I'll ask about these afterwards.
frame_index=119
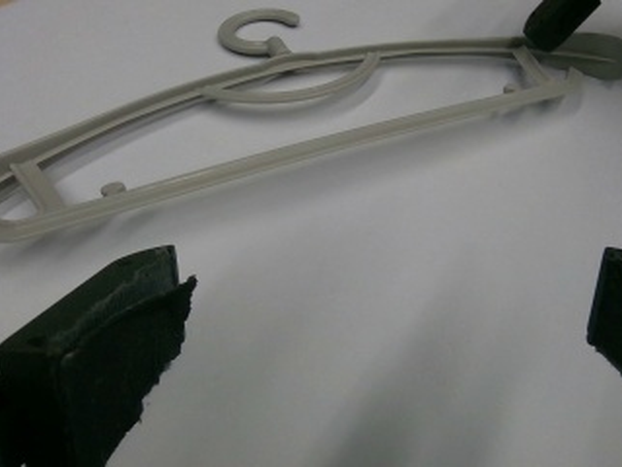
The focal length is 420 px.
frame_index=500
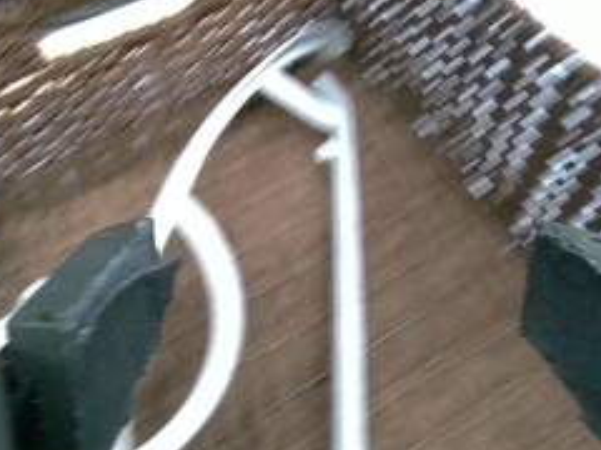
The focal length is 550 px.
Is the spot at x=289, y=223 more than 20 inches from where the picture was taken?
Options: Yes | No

No

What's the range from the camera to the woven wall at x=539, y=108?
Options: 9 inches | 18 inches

9 inches

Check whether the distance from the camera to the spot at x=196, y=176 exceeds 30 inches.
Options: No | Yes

No

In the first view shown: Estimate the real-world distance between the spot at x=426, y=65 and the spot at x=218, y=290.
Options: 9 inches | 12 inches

9 inches

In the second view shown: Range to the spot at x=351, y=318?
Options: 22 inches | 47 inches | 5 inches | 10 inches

10 inches

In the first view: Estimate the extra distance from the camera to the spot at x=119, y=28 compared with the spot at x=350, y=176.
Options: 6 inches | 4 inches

4 inches

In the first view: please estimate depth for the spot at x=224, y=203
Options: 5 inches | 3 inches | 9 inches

9 inches

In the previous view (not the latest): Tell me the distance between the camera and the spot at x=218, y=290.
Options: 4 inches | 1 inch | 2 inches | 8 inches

8 inches

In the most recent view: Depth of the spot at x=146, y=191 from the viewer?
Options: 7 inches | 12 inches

12 inches

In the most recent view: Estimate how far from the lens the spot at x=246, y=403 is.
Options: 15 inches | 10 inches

10 inches

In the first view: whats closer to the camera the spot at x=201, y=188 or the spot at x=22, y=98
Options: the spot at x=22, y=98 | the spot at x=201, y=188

the spot at x=201, y=188

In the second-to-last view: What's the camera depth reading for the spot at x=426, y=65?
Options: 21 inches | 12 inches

12 inches

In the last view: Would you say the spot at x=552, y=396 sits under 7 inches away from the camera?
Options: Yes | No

No

